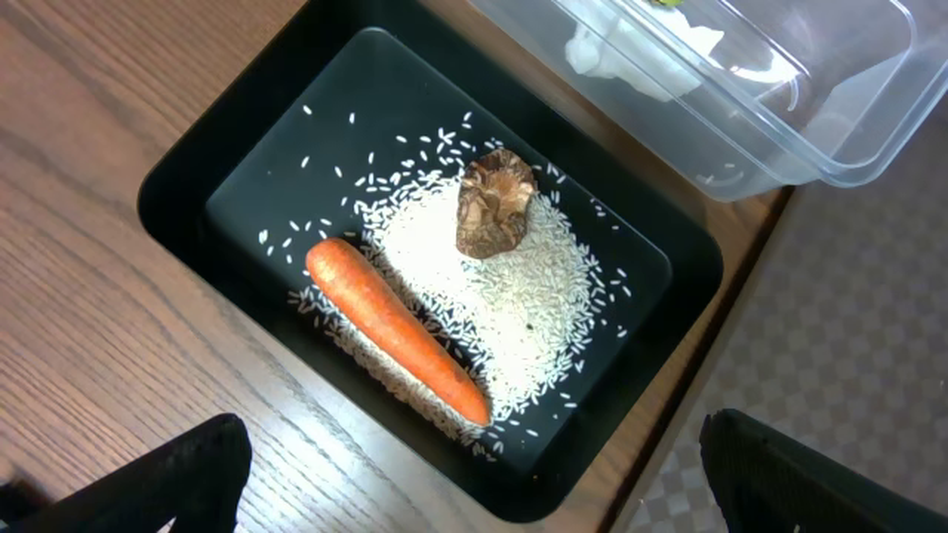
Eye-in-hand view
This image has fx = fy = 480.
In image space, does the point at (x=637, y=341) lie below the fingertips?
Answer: no
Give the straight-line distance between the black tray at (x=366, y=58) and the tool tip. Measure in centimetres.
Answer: 26.7 cm
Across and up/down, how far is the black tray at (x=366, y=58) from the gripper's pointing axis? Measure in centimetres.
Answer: 6.8 cm left; 5.8 cm up
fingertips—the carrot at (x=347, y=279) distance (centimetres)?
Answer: 17.4 cm
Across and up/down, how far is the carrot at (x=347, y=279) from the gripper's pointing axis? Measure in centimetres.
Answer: 6.8 cm left; 4.5 cm down
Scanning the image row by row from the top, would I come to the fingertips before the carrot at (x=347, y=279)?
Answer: no
